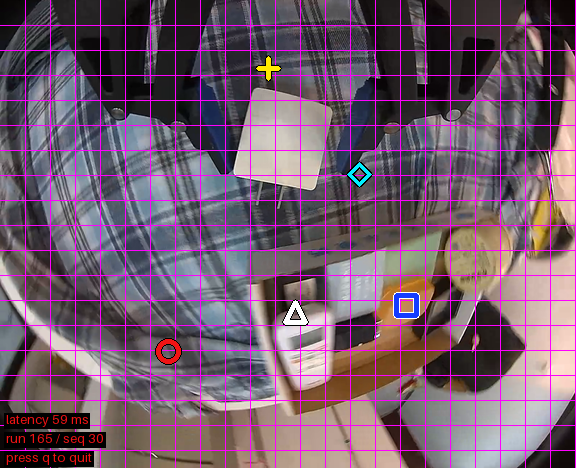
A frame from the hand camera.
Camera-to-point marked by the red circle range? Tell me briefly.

13.6 cm from the camera.

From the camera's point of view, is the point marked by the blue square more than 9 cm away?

Yes

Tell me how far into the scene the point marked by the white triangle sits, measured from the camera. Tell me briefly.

13.5 cm or so.

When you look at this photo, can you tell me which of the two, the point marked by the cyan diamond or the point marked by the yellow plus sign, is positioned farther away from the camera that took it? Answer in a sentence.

The point marked by the cyan diamond is further.

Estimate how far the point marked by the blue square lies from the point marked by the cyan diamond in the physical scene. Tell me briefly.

Estimated: 11.7 cm.

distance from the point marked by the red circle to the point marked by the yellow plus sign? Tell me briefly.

approx 21.2 cm

